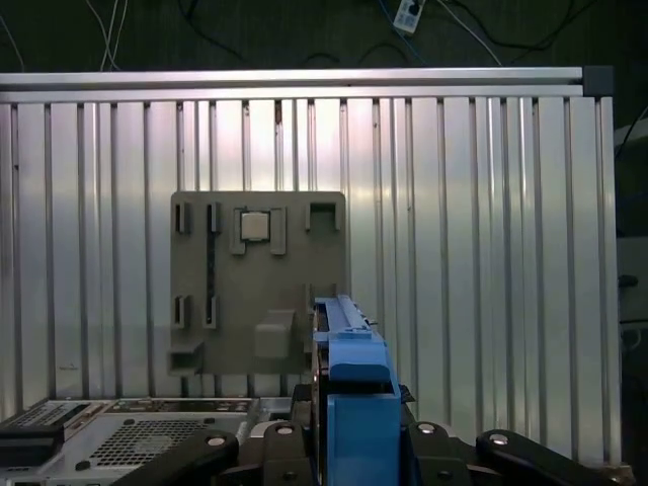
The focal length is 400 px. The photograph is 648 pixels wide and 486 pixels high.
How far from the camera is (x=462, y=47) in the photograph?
1.340 meters

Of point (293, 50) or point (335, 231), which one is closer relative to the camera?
point (335, 231)

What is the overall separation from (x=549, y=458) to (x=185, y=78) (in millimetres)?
519

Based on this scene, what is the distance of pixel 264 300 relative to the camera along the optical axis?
47.9 cm

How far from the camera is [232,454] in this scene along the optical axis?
104 mm

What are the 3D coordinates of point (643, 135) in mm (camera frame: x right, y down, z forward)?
(895, -317, 1105)

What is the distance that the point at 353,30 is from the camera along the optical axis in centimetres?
133.2

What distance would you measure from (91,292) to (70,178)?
5.52 inches

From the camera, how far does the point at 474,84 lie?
0.496 meters

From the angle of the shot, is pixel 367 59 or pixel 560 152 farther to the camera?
pixel 367 59

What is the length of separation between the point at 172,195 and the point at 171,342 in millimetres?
174

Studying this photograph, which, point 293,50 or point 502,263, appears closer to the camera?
point 502,263

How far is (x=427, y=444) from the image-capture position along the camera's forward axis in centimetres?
10.3

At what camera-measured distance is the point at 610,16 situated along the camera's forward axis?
1353 millimetres

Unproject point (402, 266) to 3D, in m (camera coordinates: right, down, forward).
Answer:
(0.098, 0.022, 0.490)

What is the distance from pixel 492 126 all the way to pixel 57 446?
0.569 meters

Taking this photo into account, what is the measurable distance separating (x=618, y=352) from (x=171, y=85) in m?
0.643

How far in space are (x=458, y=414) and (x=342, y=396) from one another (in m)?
0.436

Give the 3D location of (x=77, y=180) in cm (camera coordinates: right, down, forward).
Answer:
(-29.7, -8.3, 48.3)

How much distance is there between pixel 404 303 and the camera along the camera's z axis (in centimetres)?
48.9

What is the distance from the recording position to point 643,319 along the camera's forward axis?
3.141 ft
